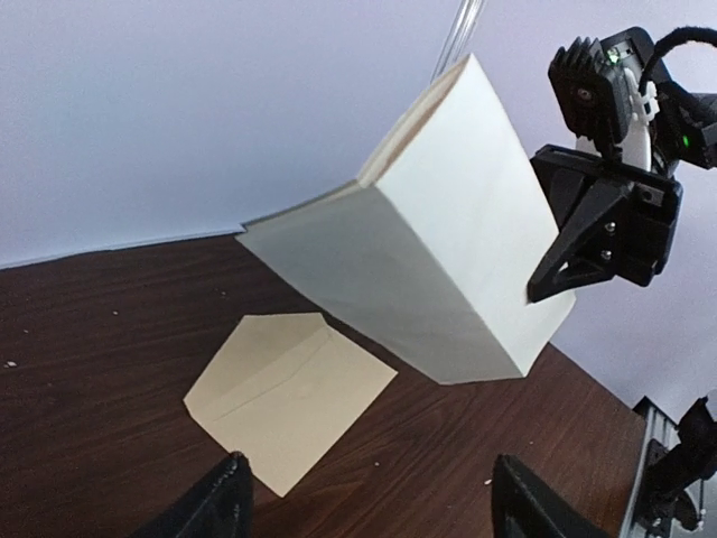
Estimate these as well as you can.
Taken left-right from the claw, the envelope is located 89 millimetres to the left.
The remaining forward travel before the fingers are even with the envelope is 237 millimetres.
